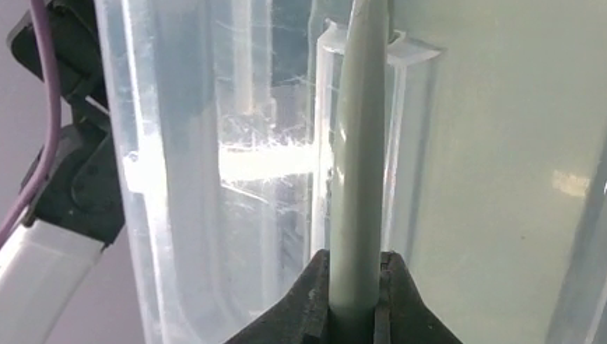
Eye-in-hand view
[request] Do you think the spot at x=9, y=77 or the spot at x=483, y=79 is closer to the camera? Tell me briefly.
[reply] The spot at x=483, y=79 is closest.
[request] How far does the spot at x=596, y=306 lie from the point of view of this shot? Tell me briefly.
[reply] Roughly 12.0 inches.
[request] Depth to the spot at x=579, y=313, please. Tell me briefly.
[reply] Approximately 12.0 inches.
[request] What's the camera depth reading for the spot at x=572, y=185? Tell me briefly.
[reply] About 11.0 inches.
